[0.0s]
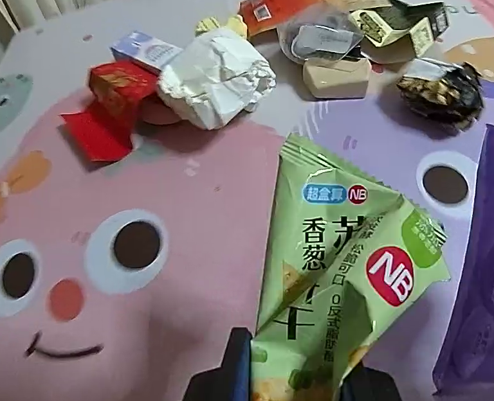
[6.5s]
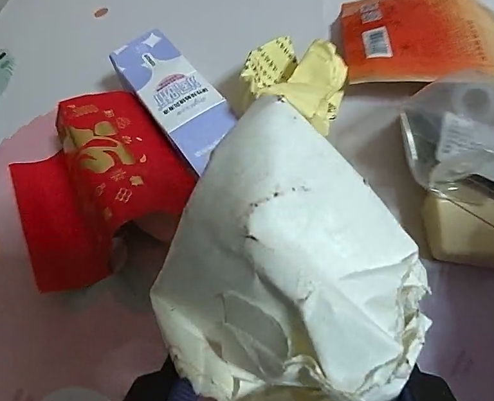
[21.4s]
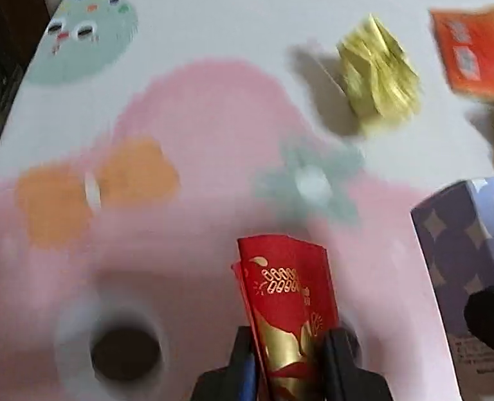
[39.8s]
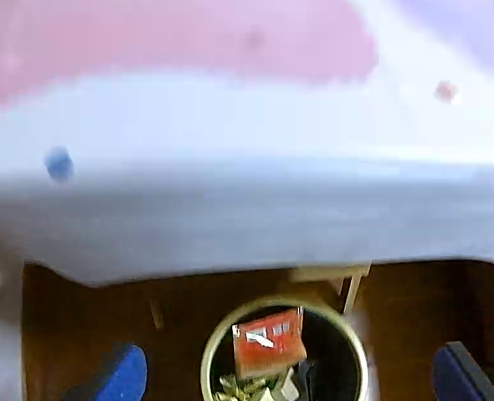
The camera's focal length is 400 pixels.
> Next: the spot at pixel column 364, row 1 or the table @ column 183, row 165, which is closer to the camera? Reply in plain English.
Should be the table @ column 183, row 165.
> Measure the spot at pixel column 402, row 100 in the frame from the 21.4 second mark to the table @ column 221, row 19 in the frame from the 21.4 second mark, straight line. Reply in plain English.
Approximately 16.1 cm.
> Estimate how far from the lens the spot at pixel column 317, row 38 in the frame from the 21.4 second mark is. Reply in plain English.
Around 30.3 cm.
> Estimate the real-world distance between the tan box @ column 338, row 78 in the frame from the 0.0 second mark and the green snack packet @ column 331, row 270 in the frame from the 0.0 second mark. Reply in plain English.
Looks like 26.5 cm.
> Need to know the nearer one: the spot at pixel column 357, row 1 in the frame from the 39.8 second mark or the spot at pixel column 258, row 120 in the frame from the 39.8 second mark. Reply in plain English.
the spot at pixel column 258, row 120 in the frame from the 39.8 second mark
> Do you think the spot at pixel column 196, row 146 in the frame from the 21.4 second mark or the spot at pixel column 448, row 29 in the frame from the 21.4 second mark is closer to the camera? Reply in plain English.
The spot at pixel column 196, row 146 in the frame from the 21.4 second mark is closer to the camera.
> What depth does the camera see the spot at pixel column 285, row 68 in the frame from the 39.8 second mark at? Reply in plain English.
I'd say 20.6 cm.
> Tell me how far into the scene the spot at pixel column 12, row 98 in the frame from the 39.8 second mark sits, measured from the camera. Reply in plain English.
It's roughly 18.5 cm from the lens.
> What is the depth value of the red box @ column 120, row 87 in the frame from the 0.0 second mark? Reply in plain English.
It's about 32.1 cm away.
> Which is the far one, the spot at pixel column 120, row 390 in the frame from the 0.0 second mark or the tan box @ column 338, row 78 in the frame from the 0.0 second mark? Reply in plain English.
That's the tan box @ column 338, row 78 in the frame from the 0.0 second mark.
